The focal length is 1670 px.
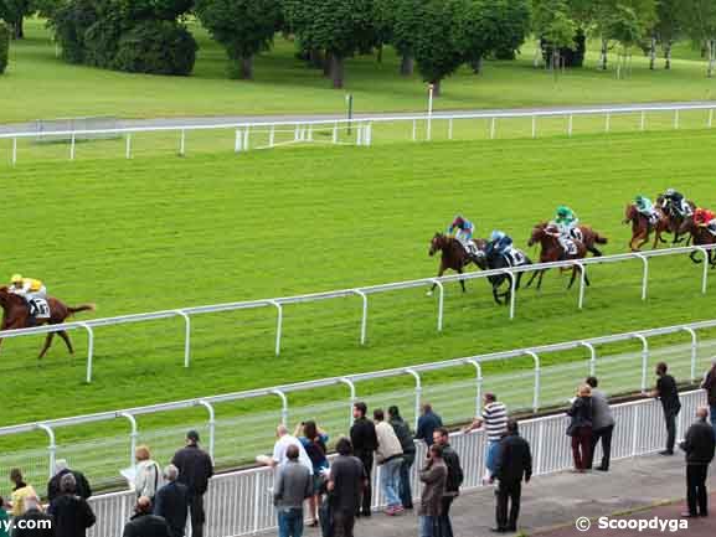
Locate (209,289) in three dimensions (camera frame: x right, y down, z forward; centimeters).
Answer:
(-196, 28, 2199)

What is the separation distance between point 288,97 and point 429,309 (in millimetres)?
27940

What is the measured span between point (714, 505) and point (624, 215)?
15.5 metres

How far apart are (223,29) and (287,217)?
92.2ft

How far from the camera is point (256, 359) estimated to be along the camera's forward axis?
735 inches

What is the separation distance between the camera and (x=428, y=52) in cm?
4956

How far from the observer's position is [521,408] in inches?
632

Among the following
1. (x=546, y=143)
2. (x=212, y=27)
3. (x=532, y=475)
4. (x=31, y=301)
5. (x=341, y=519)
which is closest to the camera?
(x=341, y=519)

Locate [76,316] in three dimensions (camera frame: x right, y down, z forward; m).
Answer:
(-3.45, 0.59, 20.50)

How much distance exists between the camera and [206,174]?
98.2 ft

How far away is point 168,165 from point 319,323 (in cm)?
1080

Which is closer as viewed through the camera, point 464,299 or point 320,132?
point 464,299

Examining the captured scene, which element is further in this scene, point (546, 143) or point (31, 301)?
point (546, 143)

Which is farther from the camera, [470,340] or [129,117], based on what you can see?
[129,117]

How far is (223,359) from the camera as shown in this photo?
18.6m

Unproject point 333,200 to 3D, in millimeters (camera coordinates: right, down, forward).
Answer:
(-427, -1175, 28782)

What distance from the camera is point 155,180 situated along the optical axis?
2914 cm

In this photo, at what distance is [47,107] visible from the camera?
43.7m

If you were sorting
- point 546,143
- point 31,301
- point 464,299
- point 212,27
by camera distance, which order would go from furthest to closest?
point 212,27 > point 546,143 > point 464,299 > point 31,301

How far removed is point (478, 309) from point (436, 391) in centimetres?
644

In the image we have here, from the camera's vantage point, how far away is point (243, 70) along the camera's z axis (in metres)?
55.8

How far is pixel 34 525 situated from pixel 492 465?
4.46 meters

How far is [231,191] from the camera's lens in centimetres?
2878
